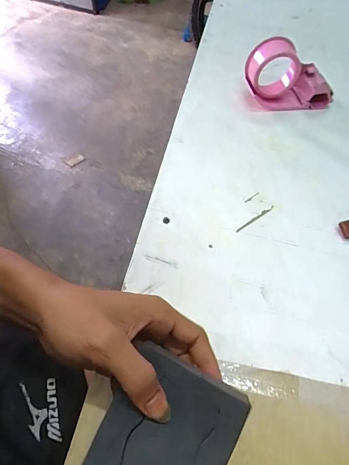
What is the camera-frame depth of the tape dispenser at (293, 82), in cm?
46.4
